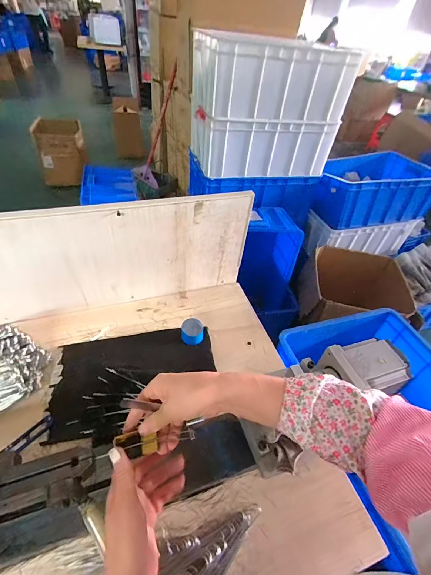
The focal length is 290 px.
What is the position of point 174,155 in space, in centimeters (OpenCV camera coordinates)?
(-25.8, -84.1, 184.0)

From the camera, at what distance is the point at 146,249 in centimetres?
63.6

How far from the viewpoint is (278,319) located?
141.1 centimetres

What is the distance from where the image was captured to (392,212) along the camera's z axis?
1560mm

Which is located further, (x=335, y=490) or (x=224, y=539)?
(x=335, y=490)

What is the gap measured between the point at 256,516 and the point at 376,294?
46.77 inches

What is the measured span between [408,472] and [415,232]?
1.879 metres

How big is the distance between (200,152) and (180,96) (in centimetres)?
45.5

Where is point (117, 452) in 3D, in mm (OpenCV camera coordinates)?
(-112, 189, 330)

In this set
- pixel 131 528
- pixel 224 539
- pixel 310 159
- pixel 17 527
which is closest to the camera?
pixel 131 528

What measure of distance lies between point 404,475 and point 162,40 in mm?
2006

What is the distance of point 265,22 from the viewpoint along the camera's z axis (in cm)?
147.7

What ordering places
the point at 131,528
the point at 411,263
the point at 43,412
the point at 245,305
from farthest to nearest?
the point at 411,263
the point at 245,305
the point at 43,412
the point at 131,528

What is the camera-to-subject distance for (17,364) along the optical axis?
52.1cm

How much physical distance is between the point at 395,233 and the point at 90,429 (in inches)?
68.88

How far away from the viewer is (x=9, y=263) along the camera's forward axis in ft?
1.818

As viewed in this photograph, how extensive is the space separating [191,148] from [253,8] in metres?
0.806

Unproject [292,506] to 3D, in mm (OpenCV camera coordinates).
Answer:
(123, 351, 463)

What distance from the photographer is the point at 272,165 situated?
1317 mm

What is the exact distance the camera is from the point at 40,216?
49.9 cm

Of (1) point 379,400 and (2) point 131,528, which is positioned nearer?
(2) point 131,528

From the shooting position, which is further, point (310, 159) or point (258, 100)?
point (310, 159)

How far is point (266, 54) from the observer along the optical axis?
3.184 ft
